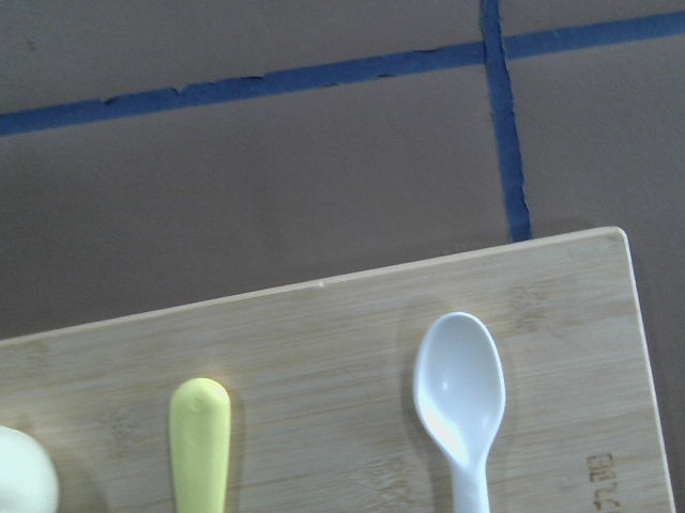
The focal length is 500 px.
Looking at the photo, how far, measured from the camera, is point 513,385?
0.196 metres

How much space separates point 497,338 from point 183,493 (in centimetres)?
13.5

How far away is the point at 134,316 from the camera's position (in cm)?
20.1

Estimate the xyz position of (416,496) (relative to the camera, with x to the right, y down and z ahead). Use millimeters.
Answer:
(29, 93, 195)

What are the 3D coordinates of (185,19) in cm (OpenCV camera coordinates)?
(-6.7, -10.2, 21.2)

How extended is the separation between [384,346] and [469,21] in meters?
0.141

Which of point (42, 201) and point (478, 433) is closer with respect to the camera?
point (478, 433)

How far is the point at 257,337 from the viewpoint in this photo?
19.8 centimetres

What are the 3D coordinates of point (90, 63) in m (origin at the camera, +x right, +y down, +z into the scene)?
(-0.108, -0.084, 0.212)

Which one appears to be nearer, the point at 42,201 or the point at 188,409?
the point at 188,409

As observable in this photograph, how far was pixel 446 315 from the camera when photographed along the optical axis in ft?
0.607

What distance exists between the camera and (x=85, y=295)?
0.689 feet

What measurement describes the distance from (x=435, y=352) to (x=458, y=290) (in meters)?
0.027

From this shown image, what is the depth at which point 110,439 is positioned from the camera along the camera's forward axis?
0.650ft

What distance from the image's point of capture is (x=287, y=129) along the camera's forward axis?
0.211 m

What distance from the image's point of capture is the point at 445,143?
210 millimetres

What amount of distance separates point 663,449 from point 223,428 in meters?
0.172

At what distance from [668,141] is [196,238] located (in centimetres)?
20.3

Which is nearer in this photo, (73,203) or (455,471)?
(455,471)

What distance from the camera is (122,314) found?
21.0 centimetres

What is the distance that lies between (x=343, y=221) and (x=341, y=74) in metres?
0.063
